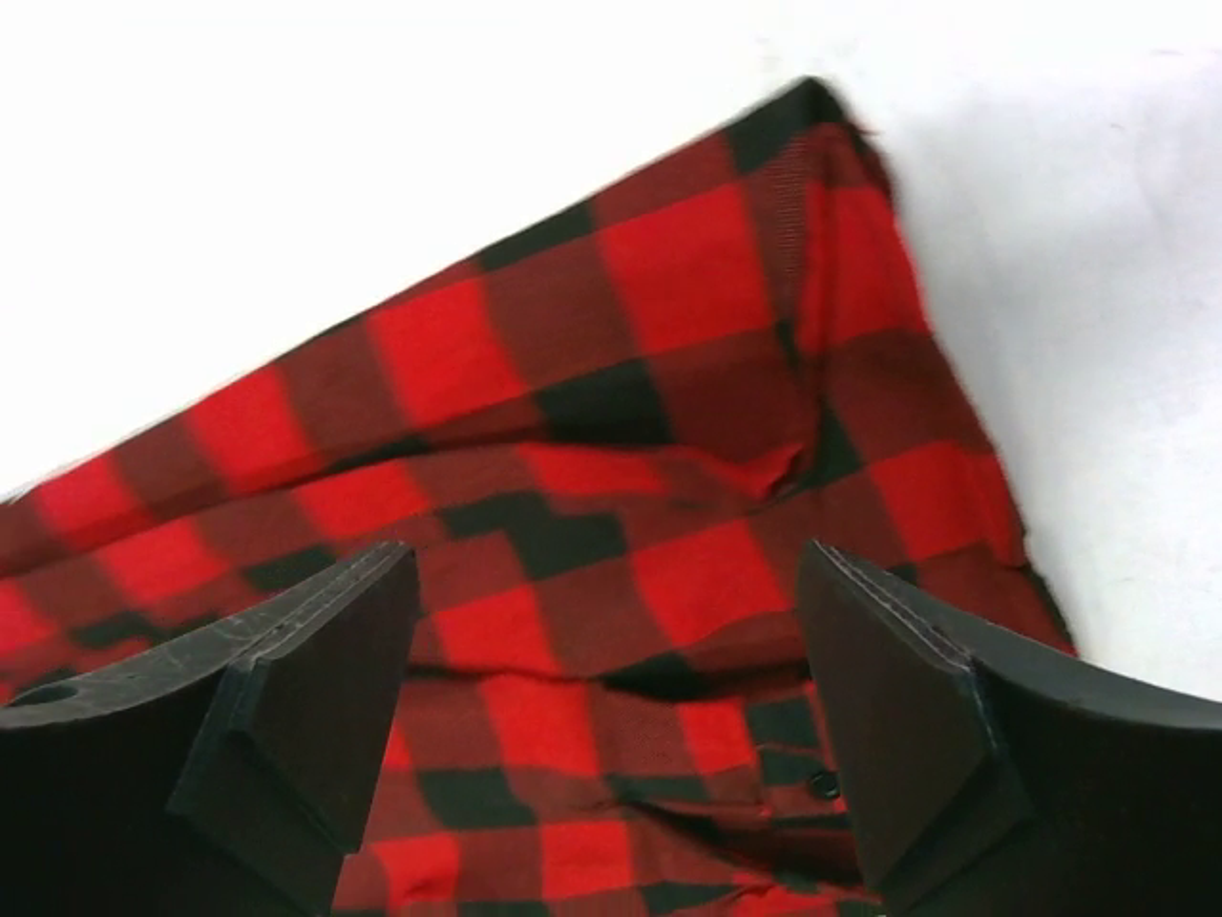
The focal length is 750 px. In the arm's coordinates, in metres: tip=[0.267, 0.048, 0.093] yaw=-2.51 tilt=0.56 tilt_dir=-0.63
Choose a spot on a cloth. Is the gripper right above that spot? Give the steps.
Cloth: pixel (680, 381)
Going straight down, the gripper lands at: (635, 455)
Error right in the picture: about 0.010 m
Error up in the picture: about 0.015 m
Picture right, in the arm's axes = (cos(yaw), sin(yaw)) = (cos(-2.51), sin(-2.51)) = (-0.807, -0.590)
Picture up, in the arm's axes = (-sin(yaw), cos(yaw)) = (0.590, -0.807)
Move = error right * picture right + error up * picture up = 0.010 * (-0.807, -0.590) + 0.015 * (0.590, -0.807) = (0.001, -0.018) m
Target = tip + move = (0.267, 0.048) + (0.001, -0.018) = (0.268, 0.030) m
Distance to move = sqrt(0.001^2 + (-0.018)^2) = 0.018 m
Lined up (within 0.02 m)? 0.018 < 0.02, so yes
